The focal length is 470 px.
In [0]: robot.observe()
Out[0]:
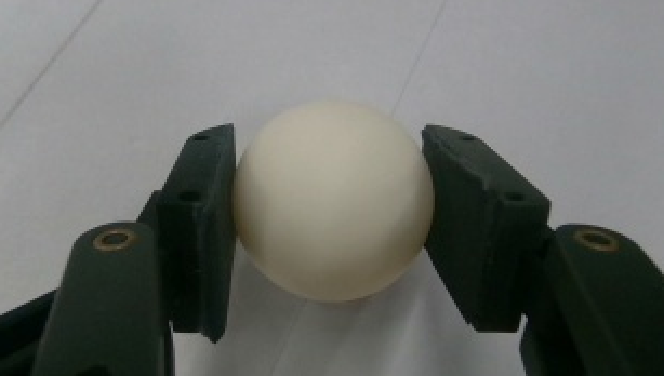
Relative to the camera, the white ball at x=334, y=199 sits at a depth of 7.2 cm.
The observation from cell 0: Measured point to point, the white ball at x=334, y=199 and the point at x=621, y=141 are 10.6 cm apart.
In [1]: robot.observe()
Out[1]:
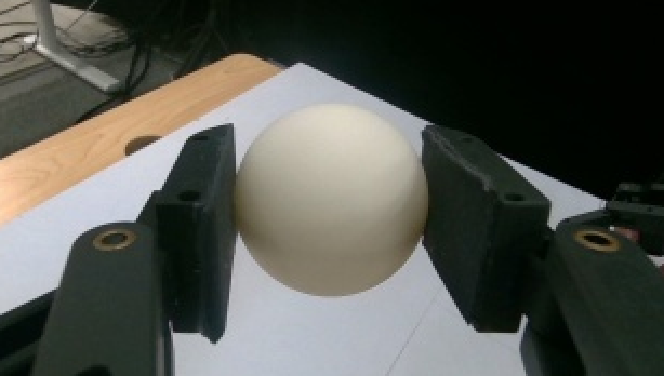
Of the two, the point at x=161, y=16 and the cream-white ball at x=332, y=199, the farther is the point at x=161, y=16.
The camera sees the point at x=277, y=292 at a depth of 34.9 cm.
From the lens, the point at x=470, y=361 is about 33.9 cm away.
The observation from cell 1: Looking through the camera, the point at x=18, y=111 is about 155.1 cm away.
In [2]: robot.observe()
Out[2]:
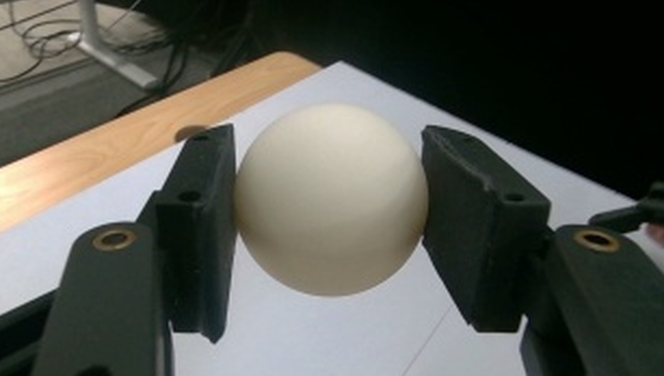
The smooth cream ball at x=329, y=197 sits 9.9 cm from the camera.
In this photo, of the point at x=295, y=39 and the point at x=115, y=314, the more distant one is the point at x=295, y=39.
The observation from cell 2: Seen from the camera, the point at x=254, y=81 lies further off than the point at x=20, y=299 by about 32.9 cm.
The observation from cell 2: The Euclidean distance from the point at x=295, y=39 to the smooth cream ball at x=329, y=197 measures 165.8 cm.
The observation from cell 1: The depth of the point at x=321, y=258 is 10.0 cm.
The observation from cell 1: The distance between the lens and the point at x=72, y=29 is 201.9 cm.
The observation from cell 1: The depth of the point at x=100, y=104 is 166.9 cm.
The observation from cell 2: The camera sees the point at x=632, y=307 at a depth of 6.4 cm.
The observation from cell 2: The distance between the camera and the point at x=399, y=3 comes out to 138.3 cm.
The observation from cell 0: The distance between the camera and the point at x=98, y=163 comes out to 11.7 cm.
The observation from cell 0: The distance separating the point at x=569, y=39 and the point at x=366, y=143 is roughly 10.6 cm.
